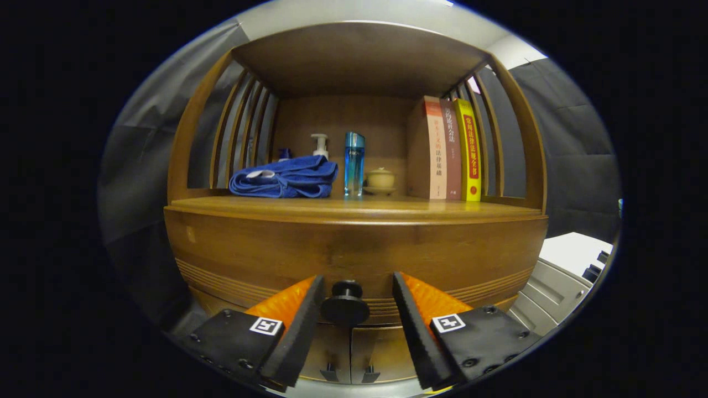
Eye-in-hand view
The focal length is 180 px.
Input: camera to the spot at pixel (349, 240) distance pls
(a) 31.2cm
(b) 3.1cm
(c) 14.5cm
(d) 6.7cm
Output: (c)
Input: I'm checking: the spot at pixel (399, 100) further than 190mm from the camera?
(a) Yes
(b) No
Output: (a)
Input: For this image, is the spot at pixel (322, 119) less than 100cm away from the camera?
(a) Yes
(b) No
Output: (a)
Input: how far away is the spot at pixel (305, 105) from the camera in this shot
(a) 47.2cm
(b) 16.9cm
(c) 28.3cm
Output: (a)
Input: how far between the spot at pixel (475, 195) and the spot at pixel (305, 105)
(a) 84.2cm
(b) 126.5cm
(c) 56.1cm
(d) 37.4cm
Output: (c)
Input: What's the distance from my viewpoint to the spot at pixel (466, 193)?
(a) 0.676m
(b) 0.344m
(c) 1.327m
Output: (b)
